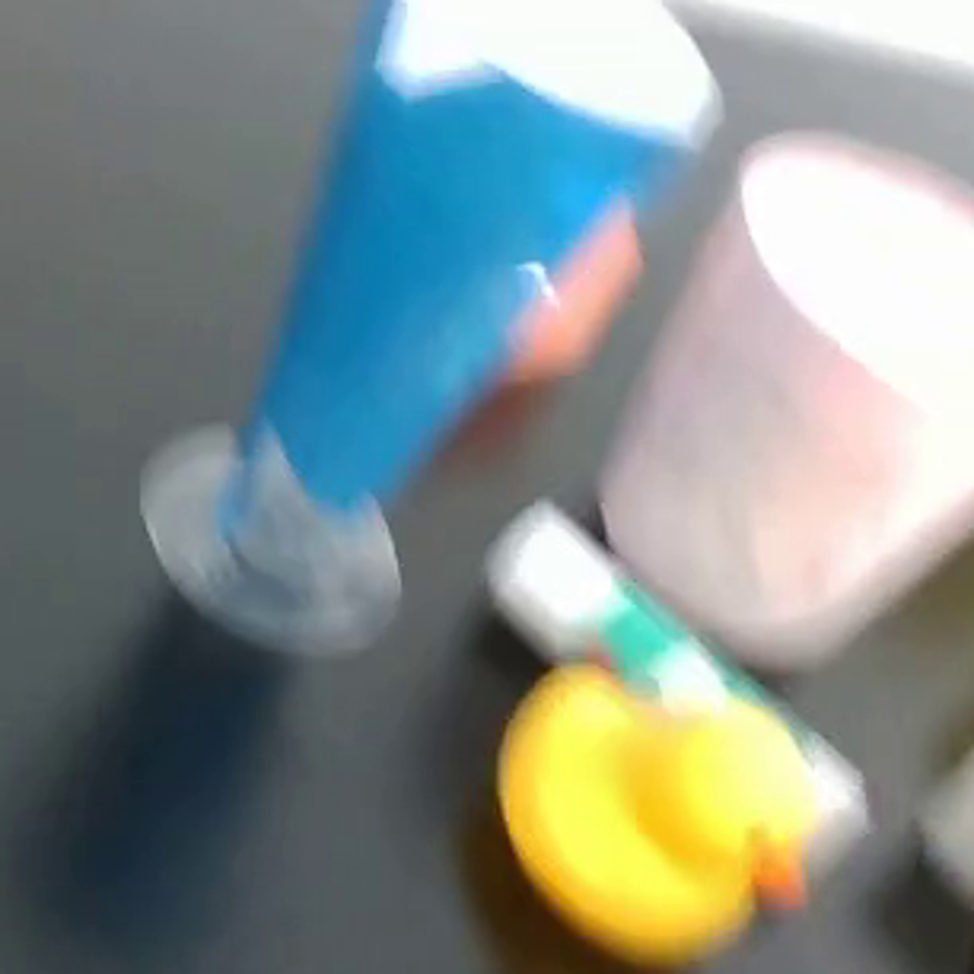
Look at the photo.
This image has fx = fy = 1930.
Q1. Putting the pink cup at 803,463 and the rubber duck at 654,819 in a lunchbox without changing their sideways order in the image, on which side does the rubber duck at 654,819 end up: right or left? Return JSON.
A1. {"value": "left"}

Q2. If the pink cup at 803,463 is going to bump into the rubber duck at 654,819 by moving sideways, it has to move which way in the picture, left or right? Return JSON.
A2. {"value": "left"}

